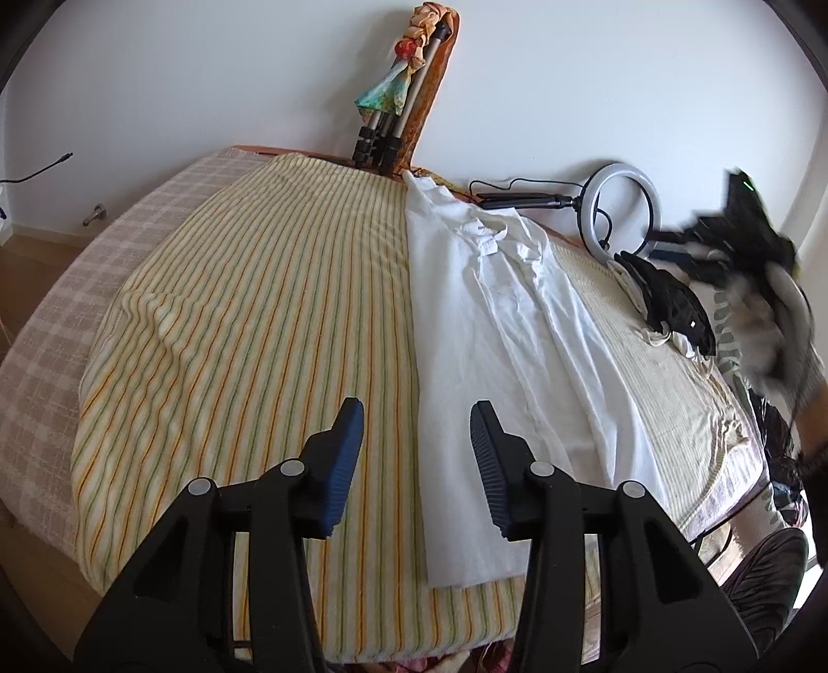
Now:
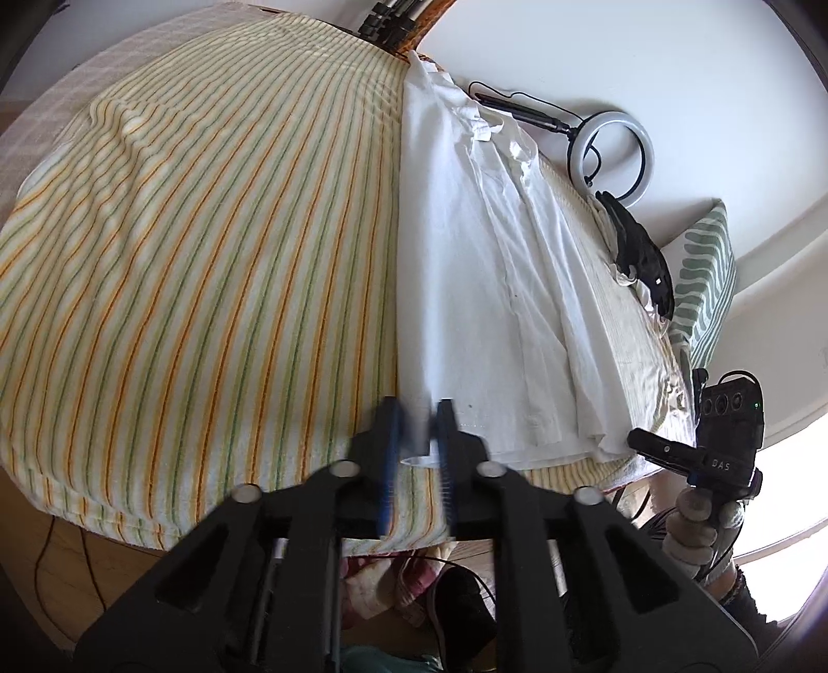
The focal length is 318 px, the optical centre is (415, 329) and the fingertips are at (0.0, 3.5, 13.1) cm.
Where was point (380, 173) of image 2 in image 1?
[396, 337]
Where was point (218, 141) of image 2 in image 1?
[246, 336]
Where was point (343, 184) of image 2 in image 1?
[364, 361]
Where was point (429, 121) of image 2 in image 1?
[434, 255]
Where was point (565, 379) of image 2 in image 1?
[594, 475]
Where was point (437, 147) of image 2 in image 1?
[445, 285]
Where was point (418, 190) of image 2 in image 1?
[432, 345]
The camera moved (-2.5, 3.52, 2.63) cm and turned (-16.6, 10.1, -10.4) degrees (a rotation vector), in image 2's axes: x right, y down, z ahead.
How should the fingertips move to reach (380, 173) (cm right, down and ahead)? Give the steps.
Match in image 1: (396, 337)
Lens distortion: too large to triangulate
Estimated depth ≈ 18.4 cm
Right of the camera ≈ -2.2 cm
Down from the camera ≈ -9.9 cm
From the fingertips = (right, down, depth) - fingertips = (-2.2, -9.9, 18.4) - (0.0, 3.5, 13.1) = (-2.2, -13.4, 5.3) cm
Between the fingers? no
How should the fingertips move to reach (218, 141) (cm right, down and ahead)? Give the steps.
Match in image 1: (246, 336)
Lens distortion: too large to triangulate
Estimated depth ≈ 12.5 cm
Right of the camera ≈ -10.6 cm
Down from the camera ≈ -10.1 cm
From the fingertips = (right, down, depth) - fingertips = (-10.6, -10.1, 12.5) - (0.0, 3.5, 13.1) = (-10.6, -13.6, -0.6) cm
Between the fingers? no
